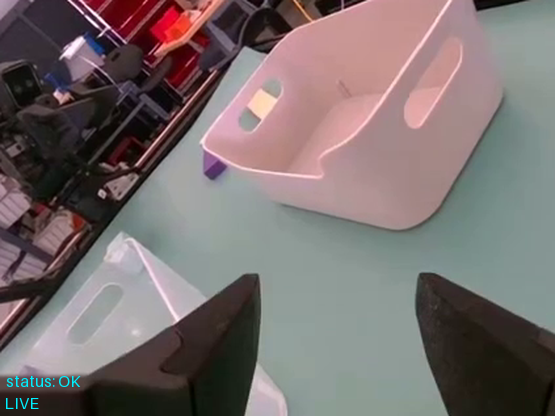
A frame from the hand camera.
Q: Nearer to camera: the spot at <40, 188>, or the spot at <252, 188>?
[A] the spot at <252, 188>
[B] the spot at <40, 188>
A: [A]
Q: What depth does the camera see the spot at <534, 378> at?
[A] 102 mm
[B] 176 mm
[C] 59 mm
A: [C]
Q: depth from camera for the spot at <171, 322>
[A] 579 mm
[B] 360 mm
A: [B]
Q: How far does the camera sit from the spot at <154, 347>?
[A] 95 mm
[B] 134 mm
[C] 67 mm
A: [C]
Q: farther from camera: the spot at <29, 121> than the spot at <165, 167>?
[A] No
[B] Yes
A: [A]
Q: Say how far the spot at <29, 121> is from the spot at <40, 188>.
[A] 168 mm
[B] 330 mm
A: [A]
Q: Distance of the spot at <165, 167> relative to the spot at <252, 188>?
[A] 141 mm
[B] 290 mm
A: [B]
